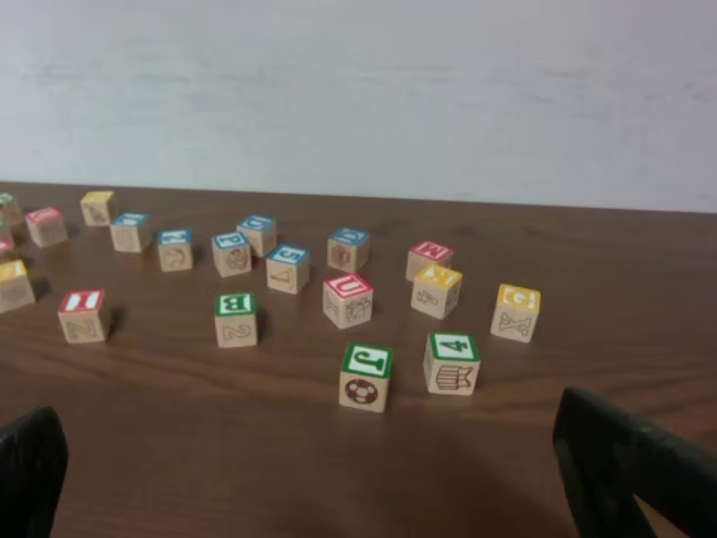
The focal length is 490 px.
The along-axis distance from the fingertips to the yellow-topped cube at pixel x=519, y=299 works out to 10.1 in.
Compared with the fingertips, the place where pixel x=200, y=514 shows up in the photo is lower.
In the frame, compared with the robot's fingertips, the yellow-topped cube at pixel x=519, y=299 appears higher.
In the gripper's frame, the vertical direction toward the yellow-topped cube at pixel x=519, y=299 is down.
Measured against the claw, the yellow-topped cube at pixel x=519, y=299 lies right.
